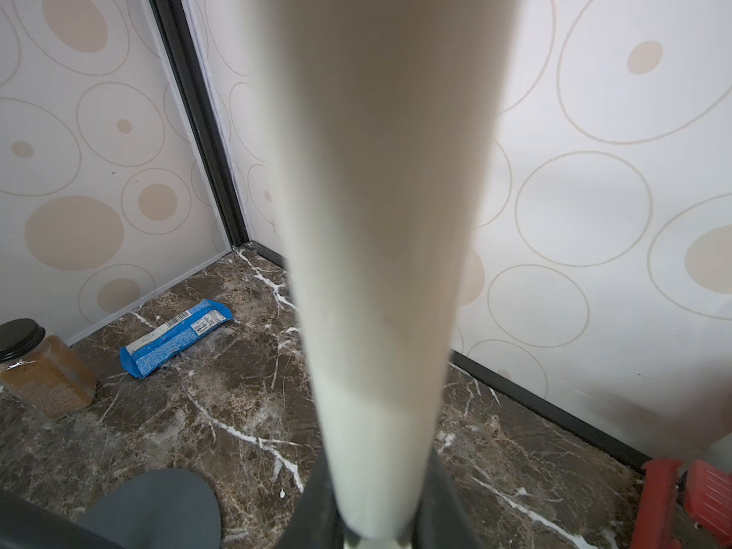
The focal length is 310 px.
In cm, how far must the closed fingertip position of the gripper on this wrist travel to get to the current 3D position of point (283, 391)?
30.8

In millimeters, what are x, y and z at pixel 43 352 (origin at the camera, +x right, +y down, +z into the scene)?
(-319, 72, 317)

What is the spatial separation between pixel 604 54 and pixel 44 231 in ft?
2.107

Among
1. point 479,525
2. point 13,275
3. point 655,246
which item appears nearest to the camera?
point 479,525

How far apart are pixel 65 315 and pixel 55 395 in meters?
0.196

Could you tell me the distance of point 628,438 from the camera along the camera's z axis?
0.335 m

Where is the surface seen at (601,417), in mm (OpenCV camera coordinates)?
(274, 155, 346)

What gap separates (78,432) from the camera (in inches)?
13.55

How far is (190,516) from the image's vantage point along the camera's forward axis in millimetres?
282

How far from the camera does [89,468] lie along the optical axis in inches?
12.53

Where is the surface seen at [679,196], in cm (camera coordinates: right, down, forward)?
(23.8, -5.5, 22.3)

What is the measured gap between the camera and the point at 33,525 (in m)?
0.178

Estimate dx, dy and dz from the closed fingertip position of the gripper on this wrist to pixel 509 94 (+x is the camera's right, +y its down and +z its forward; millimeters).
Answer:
(119, -193, 162)

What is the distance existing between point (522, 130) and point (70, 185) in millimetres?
563

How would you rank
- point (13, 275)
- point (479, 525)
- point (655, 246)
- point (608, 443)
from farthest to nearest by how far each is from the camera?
1. point (13, 275)
2. point (608, 443)
3. point (655, 246)
4. point (479, 525)

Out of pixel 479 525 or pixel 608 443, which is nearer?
pixel 479 525

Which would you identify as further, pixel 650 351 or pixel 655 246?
pixel 650 351

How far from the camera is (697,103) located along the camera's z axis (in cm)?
19.4

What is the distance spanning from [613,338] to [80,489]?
0.542 m

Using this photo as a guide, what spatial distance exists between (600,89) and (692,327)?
20.8cm

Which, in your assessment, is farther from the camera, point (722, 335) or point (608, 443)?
point (608, 443)

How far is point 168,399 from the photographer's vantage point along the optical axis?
0.370 m

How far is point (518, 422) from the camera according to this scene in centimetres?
34.1

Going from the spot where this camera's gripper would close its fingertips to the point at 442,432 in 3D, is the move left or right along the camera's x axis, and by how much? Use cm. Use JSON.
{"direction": "right", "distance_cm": 8.1}

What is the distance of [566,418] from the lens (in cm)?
35.8

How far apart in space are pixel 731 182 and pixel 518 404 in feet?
0.874

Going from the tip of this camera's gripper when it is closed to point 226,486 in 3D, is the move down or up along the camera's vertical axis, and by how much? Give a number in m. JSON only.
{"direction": "down", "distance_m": 0.141}
